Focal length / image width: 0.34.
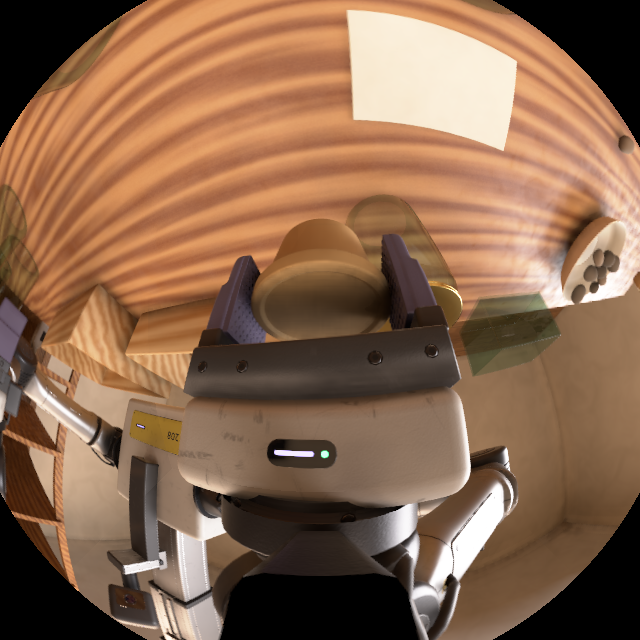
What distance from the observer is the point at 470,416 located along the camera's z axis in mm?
2079

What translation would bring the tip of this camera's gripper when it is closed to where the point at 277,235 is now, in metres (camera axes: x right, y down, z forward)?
(-0.060, -0.088, 0.161)

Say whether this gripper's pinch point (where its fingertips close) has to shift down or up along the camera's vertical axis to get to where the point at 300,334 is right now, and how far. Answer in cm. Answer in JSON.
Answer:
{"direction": "down", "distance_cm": 4.0}

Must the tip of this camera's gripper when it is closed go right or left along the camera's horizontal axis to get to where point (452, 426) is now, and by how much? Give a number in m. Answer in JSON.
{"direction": "right", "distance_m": 0.035}

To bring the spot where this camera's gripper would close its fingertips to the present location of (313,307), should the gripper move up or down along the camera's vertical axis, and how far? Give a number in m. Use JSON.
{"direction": "down", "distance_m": 0.025}

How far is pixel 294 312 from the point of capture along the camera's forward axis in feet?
0.374

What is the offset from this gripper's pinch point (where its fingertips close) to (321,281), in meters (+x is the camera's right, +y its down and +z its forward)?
(0.001, 0.014, -0.032)

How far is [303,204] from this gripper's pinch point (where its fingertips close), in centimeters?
16.9

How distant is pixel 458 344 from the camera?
7.399 feet

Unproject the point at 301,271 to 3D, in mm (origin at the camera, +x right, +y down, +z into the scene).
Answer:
(-8, -20, 88)

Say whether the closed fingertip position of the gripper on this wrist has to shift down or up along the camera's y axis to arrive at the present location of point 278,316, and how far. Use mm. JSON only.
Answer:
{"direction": "down", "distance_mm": 29}

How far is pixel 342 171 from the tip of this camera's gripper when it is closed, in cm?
16.6

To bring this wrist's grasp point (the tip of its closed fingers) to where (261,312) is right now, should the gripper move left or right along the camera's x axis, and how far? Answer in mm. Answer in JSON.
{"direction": "left", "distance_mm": 31}

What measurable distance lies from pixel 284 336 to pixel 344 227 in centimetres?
7.5

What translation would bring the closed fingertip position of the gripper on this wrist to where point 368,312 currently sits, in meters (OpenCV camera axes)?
(0.026, 0.027, -0.013)

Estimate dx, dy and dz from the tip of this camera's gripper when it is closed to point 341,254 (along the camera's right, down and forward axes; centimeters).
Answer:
(0.9, 0.4, -4.0)

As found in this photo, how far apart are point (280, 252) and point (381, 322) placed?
0.067 m

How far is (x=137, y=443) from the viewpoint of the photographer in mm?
319

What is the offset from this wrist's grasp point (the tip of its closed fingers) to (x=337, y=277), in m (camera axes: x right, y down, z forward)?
(0.008, 0.013, -0.034)

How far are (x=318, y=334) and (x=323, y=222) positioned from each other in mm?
67
